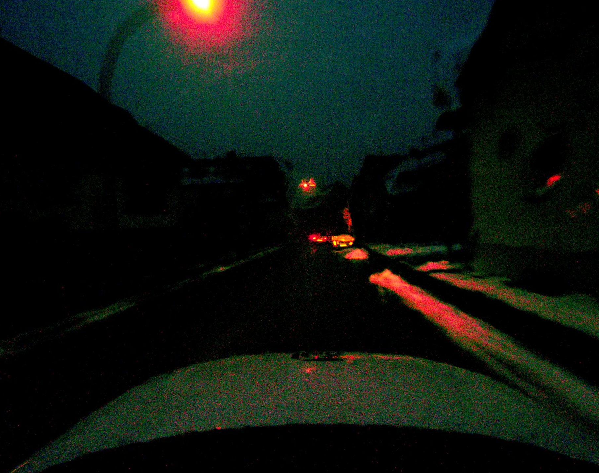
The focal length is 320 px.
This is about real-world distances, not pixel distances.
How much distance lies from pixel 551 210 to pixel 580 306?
251cm

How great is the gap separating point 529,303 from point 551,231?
2241mm

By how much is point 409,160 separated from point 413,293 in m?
25.4

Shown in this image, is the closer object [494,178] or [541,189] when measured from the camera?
[541,189]

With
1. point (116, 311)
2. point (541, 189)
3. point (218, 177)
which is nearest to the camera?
point (116, 311)

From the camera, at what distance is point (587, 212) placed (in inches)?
227

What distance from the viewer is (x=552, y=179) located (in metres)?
6.66

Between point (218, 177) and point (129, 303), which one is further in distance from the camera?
point (218, 177)

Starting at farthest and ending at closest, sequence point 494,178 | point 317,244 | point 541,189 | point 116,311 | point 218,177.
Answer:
1. point 218,177
2. point 317,244
3. point 494,178
4. point 541,189
5. point 116,311

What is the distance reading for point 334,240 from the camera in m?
24.7

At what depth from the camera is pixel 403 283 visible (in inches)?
318

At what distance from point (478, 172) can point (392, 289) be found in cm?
411

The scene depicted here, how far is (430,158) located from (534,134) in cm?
2012

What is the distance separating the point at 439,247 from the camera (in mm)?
16964

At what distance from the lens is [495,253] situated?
26.9 feet

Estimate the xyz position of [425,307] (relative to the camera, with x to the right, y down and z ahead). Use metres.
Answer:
(2.30, 1.28, 5.79)

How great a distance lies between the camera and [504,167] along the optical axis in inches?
302

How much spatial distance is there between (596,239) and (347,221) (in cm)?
4214

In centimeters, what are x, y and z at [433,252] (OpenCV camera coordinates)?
(707, 81, 1663)

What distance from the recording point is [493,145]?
7.98m

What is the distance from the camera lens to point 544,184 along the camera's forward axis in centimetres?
685

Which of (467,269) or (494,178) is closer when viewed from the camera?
(494,178)

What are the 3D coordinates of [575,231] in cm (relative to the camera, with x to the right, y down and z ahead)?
(538, -9, 602)
